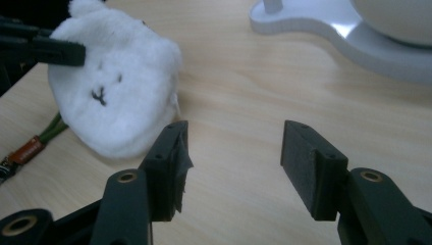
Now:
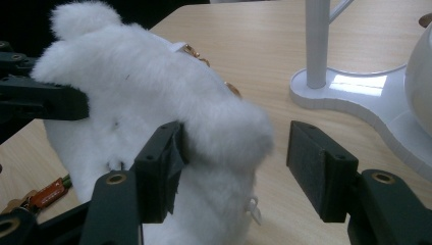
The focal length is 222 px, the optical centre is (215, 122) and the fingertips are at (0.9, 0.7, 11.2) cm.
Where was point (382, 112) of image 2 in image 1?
[333, 20]
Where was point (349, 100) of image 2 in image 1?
[303, 16]
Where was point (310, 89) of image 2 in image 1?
[268, 14]
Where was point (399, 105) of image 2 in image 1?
[348, 9]
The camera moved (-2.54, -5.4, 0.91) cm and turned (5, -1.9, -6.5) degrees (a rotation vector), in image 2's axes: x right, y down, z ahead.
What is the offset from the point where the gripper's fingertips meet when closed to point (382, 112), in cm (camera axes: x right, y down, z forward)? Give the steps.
In image 1: (333, 20)
Lens distortion: small
With the camera's turn undone = (333, 20) rotated by (-5, 1.9, 6.5) degrees = (348, 55)
Shift in y = 55 - 112 = -57 px
Pixels from centre = 55 - 122 = -67 px
Depth = (focal length × move down - pixels from centre × move ahead) / shift = (222 × (-5.4) - (-67) × 0.91) / (-57) = (-1198.8 - (-60.97)) / (-57) = -1137.83 / (-57) = 20.0 cm
Right of the camera ≈ 15.2 cm
Down from the camera ≈ -0.9 cm
Offset = (right, down, depth) - fingertips = (15.2, -0.9, 20.0) - (0.9, 0.7, 11.2) = (14.3, -1.6, 8.8) cm
If I closed now, would that point be between the fingertips? no
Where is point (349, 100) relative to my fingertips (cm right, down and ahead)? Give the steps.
In image 1: (303, 16)
Lens distortion: small
With the camera's turn undone = (303, 16) rotated by (-5, 1.9, 6.5) degrees = (319, 48)
Shift in y = 48 - 100 = -52 px
Pixels from centre = 48 - 122 = -74 px
Depth = (focal length × move down - pixels from centre × move ahead) / shift = (222 × (-5.4) - (-74) × 0.91) / (-52) = (-1198.8 - (-67.34)) / (-52) = -1131.46 / (-52) = 21.8 cm
Right of the camera = (x - centre x) × depth / focal length = (349 - 215) × 21.8 / 222 = 13.2 cm
Down from the camera = (y - centre y) × depth / focal length = (100 - 122) × 21.8 / 222 = -2.2 cm
Offset = (right, down, depth) - fingertips = (13.2, -2.2, 21.8) - (0.9, 0.7, 11.2) = (12.3, -2.9, 10.6) cm
If I closed now, would that point be between the fingertips? no
